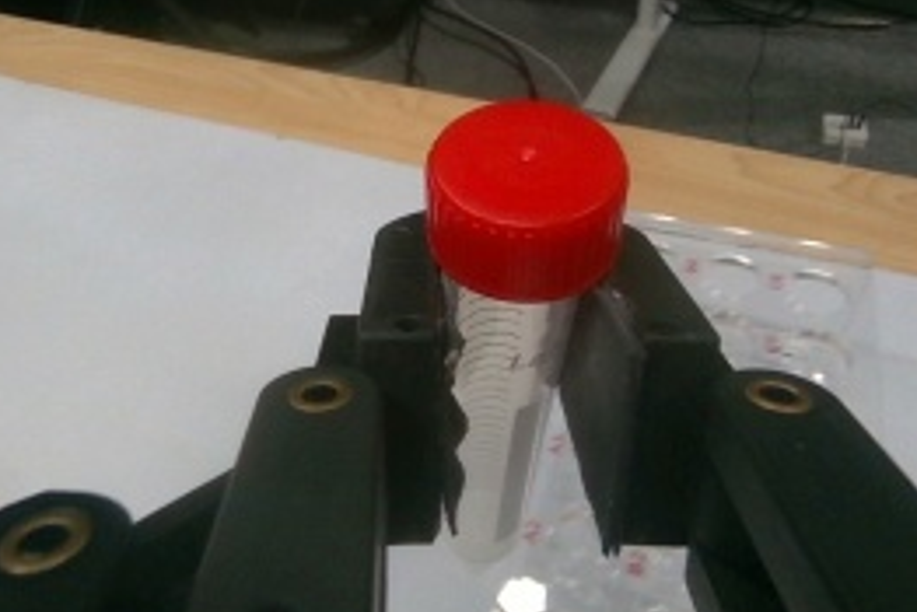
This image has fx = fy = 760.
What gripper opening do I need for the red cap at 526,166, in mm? 17 mm
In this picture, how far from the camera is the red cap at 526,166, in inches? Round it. 3 in
